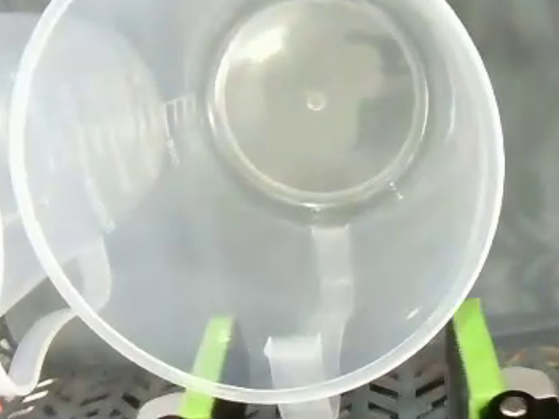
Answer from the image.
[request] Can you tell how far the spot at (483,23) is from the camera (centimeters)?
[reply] around 18.8 cm
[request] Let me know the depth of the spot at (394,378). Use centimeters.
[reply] around 21.9 cm
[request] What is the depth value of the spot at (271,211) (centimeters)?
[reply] around 22.4 cm
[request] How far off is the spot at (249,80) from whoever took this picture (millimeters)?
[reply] around 211 mm
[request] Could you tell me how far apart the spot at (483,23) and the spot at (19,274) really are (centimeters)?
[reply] around 16.8 cm
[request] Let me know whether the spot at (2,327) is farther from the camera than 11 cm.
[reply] yes
